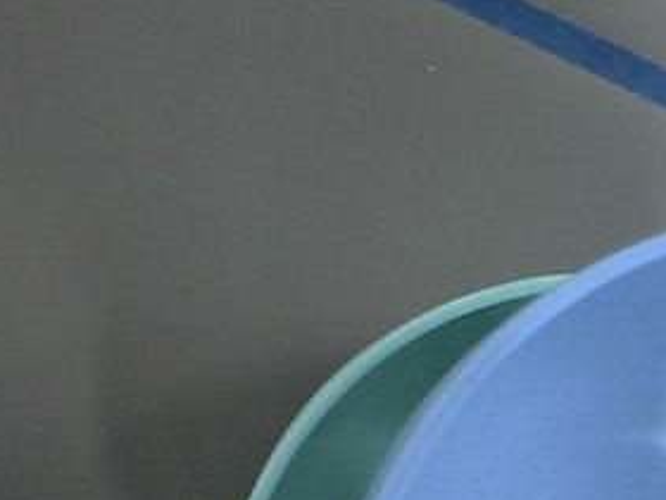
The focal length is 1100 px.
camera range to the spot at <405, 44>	27.7 centimeters
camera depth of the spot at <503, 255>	28.7 centimeters
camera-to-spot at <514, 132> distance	28.3 centimeters
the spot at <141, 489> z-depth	27.2 centimeters
